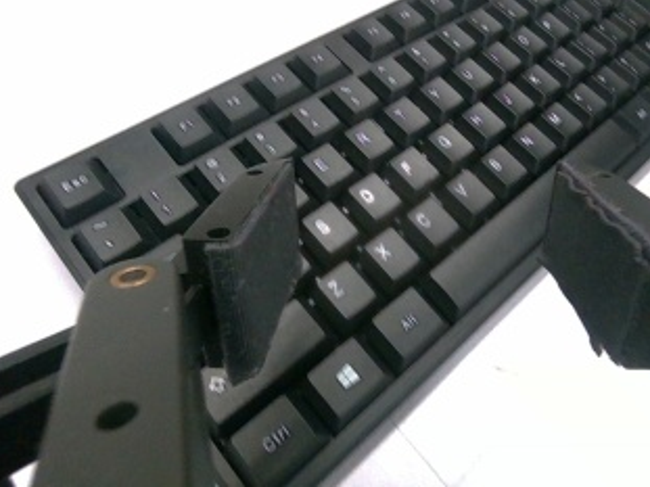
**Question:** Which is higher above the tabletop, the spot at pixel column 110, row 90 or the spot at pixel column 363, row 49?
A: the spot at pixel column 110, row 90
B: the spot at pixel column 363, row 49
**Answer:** B: the spot at pixel column 363, row 49

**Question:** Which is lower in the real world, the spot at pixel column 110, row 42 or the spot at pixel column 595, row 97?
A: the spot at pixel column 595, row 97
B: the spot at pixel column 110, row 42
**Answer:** B: the spot at pixel column 110, row 42

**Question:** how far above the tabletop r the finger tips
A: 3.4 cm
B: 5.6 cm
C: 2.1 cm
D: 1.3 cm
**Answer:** B: 5.6 cm

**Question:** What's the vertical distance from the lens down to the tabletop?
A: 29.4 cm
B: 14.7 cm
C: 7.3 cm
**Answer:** B: 14.7 cm

